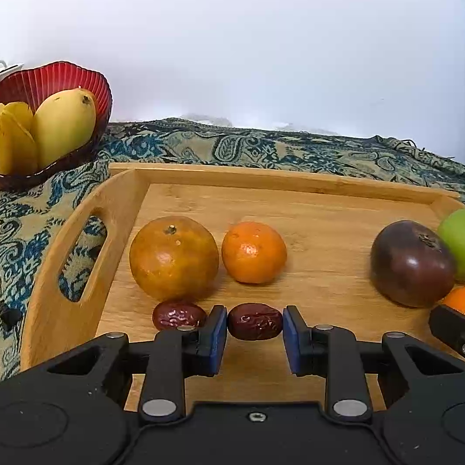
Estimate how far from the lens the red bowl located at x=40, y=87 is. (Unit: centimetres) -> From where the picture was taken, the red bowl located at x=40, y=87 is about 37.3cm away.
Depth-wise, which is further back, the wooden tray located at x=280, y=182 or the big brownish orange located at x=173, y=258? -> When the wooden tray located at x=280, y=182 and the big brownish orange located at x=173, y=258 are compared by camera distance, the farther is the wooden tray.
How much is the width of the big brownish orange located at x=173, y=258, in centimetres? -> Width-wise, the big brownish orange located at x=173, y=258 comes in at 5.2cm.
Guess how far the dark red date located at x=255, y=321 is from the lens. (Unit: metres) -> From the lens, the dark red date located at x=255, y=321 is about 0.140m away.
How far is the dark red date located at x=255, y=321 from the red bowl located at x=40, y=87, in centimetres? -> The segment joining the dark red date located at x=255, y=321 and the red bowl located at x=40, y=87 has a length of 47.5cm.
